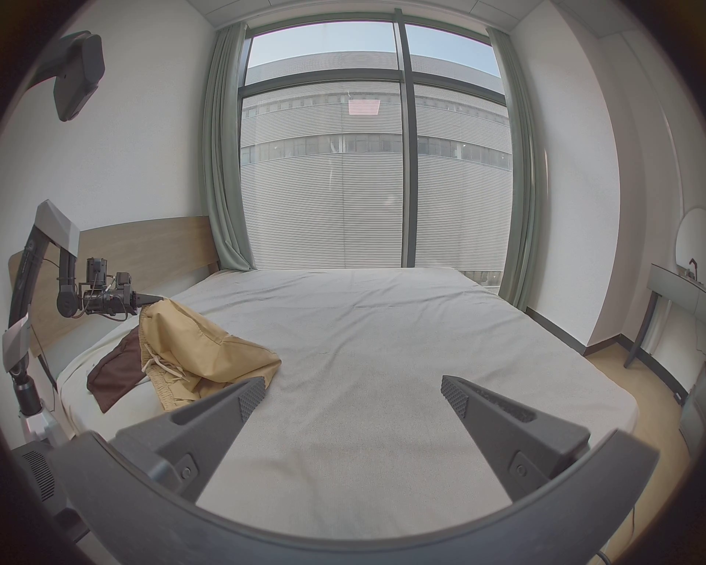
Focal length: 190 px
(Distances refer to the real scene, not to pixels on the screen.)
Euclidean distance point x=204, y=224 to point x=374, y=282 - 4.6 ft
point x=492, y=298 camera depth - 2.8 ft
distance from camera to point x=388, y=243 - 5.1 ft
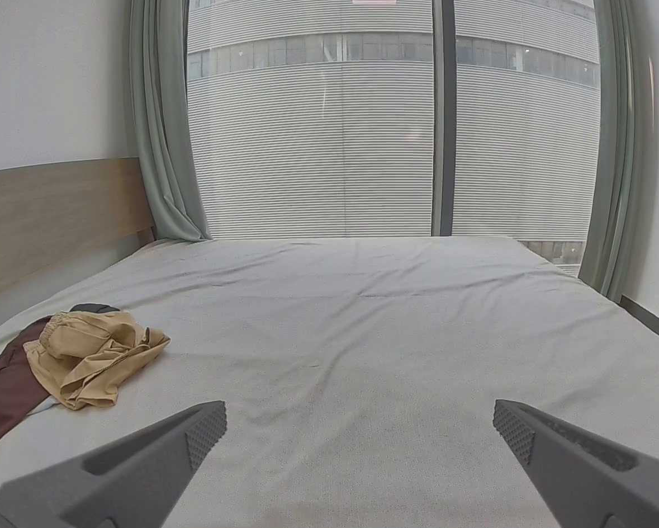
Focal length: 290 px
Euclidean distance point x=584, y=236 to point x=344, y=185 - 4.9 ft
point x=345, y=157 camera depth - 4.9 ft
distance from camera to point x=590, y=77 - 3.5 ft
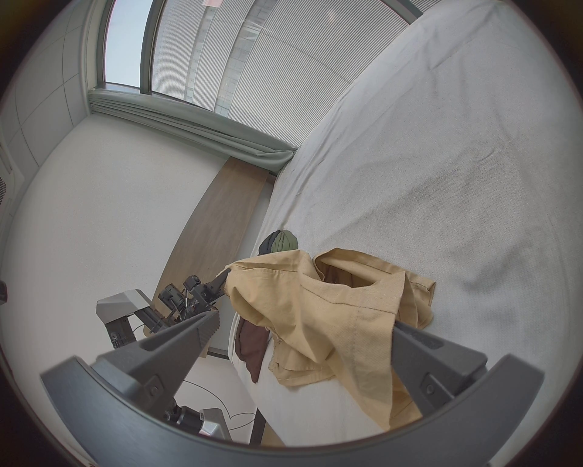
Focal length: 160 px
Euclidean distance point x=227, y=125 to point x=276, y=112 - 1.3 ft
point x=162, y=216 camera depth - 2.9 ft
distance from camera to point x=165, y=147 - 3.5 ft
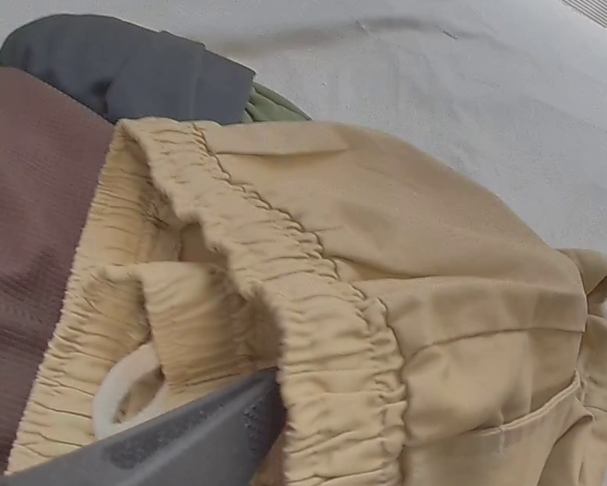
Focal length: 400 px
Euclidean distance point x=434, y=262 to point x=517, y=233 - 0.3 ft
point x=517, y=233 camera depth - 0.6 ft
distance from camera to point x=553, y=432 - 0.4 ft
